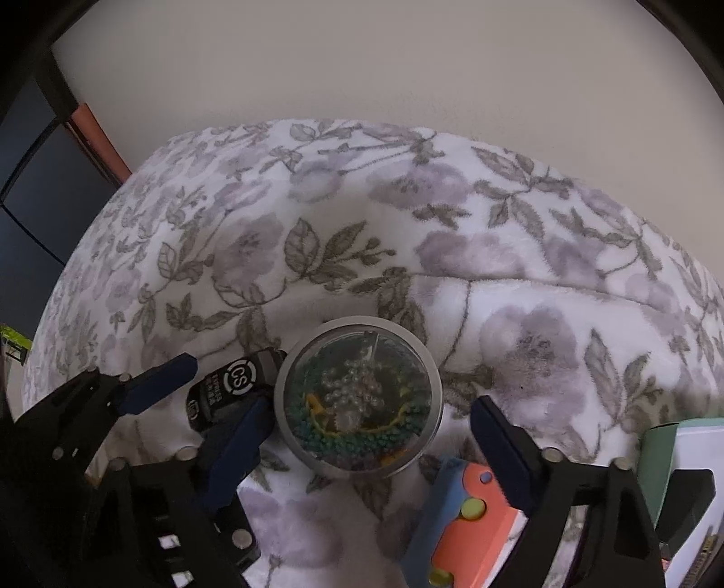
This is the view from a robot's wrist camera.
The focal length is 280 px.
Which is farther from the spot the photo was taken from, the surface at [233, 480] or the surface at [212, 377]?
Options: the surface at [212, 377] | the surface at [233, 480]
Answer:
the surface at [212, 377]
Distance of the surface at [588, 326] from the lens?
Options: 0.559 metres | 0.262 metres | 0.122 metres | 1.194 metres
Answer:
0.122 metres
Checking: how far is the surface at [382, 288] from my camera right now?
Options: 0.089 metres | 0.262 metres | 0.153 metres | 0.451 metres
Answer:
0.153 metres
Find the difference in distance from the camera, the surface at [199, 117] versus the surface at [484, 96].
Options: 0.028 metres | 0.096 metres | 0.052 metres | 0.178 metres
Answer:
0.178 metres
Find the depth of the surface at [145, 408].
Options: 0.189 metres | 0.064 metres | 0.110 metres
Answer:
0.110 metres
